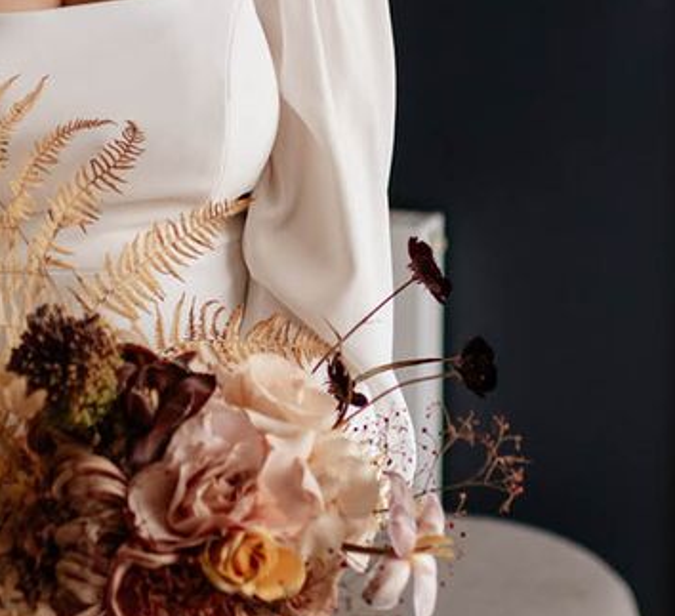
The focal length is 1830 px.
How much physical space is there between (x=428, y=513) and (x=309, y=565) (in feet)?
0.32

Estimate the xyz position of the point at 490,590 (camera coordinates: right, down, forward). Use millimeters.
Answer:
(194, 359, 2373)

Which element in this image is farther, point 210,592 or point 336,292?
point 336,292

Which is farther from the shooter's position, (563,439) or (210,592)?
(563,439)

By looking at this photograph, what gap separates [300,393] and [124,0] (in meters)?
0.42

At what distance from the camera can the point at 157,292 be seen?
3.95 ft

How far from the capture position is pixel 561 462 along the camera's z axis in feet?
8.69

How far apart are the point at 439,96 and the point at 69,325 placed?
1.58 meters

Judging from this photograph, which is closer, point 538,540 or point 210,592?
point 210,592

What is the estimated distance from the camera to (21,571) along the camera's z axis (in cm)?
109

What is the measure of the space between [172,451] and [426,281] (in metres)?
0.20

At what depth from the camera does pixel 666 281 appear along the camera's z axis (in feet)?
8.26

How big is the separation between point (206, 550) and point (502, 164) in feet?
5.20

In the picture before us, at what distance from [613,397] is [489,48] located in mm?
516

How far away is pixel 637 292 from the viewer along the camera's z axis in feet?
8.32

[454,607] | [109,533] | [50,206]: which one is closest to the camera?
[109,533]

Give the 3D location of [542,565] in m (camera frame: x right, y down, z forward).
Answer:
(0.27, 0.34, 2.44)

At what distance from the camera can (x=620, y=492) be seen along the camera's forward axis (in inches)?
103

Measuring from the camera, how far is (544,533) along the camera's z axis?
2580 millimetres

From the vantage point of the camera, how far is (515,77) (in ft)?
8.33

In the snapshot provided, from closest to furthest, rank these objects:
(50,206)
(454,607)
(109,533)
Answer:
(109,533) < (50,206) < (454,607)

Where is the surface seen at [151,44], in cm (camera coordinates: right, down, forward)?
(-14, -20, 140)

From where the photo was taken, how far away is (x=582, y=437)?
2624 mm
